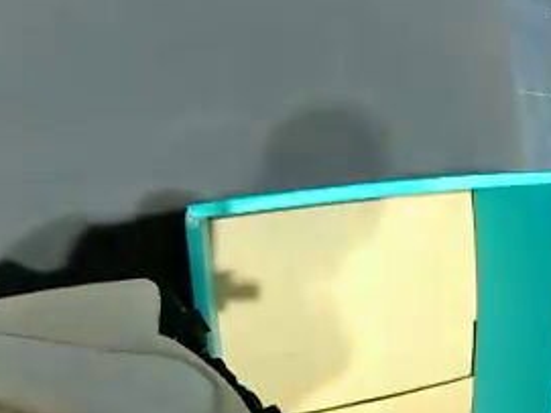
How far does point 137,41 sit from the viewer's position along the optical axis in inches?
14.88

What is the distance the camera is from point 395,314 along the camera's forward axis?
41.0 cm

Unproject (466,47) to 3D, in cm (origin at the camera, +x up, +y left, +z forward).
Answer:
(18.3, -21.2, 42.8)

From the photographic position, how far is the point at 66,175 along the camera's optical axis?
1.211 feet

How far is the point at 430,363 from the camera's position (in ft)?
1.370

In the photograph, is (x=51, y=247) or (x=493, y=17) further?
(x=493, y=17)

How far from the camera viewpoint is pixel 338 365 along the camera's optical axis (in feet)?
1.322

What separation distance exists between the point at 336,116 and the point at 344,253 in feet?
0.426

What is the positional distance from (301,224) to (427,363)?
203mm

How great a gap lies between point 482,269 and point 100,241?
1.245ft

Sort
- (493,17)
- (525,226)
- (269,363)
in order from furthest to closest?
1. (493,17)
2. (269,363)
3. (525,226)

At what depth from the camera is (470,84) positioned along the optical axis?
1.405 ft

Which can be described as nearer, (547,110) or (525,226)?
(525,226)

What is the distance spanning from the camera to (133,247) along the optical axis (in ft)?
1.244

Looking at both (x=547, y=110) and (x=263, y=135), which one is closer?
(x=263, y=135)

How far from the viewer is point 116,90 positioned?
1.233 feet

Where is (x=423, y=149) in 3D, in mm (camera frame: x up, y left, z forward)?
(61, -150, 420)

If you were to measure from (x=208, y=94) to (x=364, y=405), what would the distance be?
13.63 inches

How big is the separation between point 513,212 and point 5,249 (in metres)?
0.483

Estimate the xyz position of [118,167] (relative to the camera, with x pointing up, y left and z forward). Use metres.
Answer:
(0.038, 0.142, 0.377)

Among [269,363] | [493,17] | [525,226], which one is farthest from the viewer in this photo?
[493,17]

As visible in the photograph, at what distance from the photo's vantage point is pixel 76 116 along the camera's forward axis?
370mm

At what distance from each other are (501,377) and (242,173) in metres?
0.331
